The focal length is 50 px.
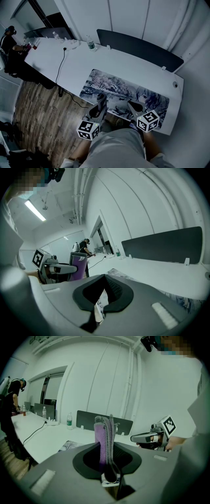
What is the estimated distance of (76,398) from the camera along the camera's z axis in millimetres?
656

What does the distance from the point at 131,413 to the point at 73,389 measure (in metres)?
1.00

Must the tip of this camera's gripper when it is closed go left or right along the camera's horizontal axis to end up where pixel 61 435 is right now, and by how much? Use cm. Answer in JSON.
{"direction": "left", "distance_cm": 47.1}

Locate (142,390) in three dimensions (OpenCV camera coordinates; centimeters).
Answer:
(67.2, -51.0, 70.9)

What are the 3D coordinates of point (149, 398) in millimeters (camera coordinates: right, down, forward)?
(746, -342, 647)

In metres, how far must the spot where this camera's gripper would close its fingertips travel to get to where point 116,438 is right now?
0.57

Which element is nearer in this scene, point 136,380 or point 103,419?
point 103,419

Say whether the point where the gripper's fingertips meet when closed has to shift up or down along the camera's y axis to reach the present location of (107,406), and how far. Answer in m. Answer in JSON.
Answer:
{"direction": "up", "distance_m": 0.239}

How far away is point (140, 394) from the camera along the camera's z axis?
2.299ft

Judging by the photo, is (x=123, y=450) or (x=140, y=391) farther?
(x=140, y=391)

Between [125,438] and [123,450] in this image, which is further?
[125,438]

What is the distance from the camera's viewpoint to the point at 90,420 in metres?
0.63

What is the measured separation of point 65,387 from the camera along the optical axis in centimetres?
59.0

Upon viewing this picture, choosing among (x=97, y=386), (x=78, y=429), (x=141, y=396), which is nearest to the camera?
(x=78, y=429)

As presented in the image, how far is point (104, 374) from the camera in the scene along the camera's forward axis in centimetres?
62.5

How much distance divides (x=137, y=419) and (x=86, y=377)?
1110mm

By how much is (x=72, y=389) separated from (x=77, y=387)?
0.09m

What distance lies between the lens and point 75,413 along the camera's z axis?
27.43 inches

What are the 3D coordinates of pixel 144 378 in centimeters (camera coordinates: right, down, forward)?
(74.3, -78.2, 65.8)

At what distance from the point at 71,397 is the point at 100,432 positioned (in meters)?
0.84

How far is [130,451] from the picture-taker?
59 millimetres

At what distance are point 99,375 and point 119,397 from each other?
0.46 metres

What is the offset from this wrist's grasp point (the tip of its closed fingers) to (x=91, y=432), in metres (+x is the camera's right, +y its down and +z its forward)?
(-0.193, 0.134, 0.518)

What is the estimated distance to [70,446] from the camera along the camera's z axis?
1.056 ft

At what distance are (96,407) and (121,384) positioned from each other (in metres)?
0.53

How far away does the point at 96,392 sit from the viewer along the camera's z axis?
677 millimetres

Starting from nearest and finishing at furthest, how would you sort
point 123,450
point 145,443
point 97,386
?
point 123,450 < point 145,443 < point 97,386
